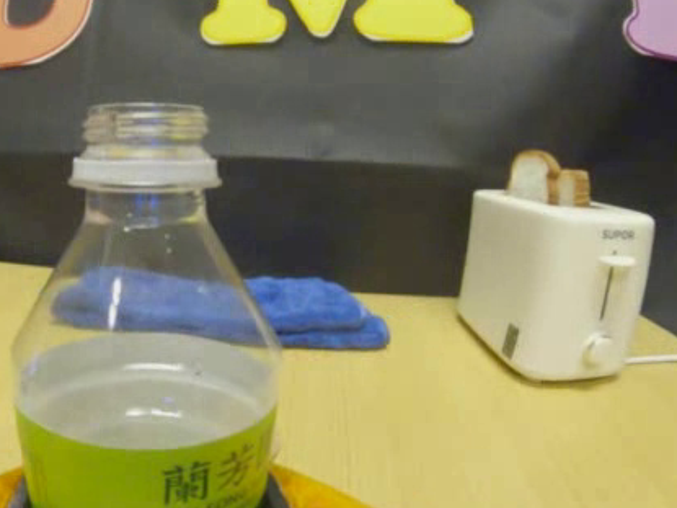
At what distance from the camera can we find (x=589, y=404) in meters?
0.402

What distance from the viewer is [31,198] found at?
0.685 meters

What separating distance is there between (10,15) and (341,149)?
56.4 cm

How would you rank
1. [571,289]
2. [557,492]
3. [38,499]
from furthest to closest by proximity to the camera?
[571,289]
[557,492]
[38,499]

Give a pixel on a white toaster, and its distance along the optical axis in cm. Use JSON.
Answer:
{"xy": [552, 285], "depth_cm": 44.6}

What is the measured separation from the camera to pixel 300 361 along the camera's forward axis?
44.5 cm

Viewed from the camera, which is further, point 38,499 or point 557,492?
point 557,492

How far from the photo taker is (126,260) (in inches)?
3.91

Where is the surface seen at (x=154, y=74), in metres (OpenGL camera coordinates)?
(-0.237, 0.287, -0.678)

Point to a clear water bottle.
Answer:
(146, 456)

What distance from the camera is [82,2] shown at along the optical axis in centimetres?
66.2

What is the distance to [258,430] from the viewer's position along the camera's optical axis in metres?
0.107

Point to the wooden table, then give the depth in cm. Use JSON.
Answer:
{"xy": [544, 472], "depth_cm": 29.7}

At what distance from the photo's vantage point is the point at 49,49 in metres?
0.670

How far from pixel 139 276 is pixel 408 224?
62.7cm

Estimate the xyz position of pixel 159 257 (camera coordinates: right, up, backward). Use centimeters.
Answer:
(-3.5, 0.0, -10.2)

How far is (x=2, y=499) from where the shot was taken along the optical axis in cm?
10.0

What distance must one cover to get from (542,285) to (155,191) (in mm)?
412

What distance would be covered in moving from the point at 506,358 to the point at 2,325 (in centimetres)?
48.4

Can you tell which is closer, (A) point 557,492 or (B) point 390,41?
(A) point 557,492
